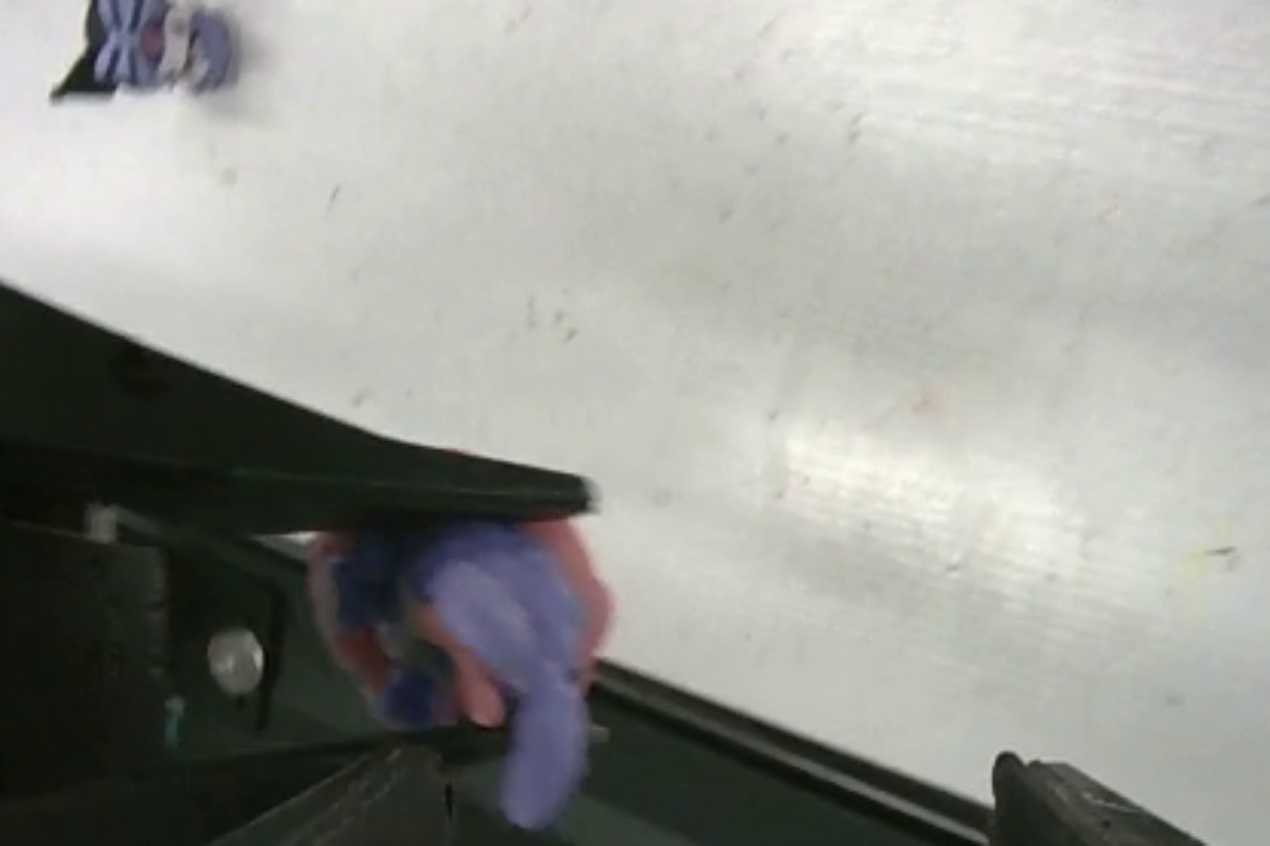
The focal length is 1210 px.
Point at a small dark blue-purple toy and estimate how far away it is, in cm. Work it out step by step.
Pixel: (148, 41)
Edge pixels: (86, 27), (236, 53)
Span in pixels = √((236 - 86)² + (53 - 27)²) = 152 px
True span ≈ 5.4 cm
Depth = focal length × true span / span in pixels = 1210 × 5.4 / 152 = 43.0 cm
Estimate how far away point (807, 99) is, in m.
0.380
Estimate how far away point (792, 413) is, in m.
0.403
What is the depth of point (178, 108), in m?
0.480
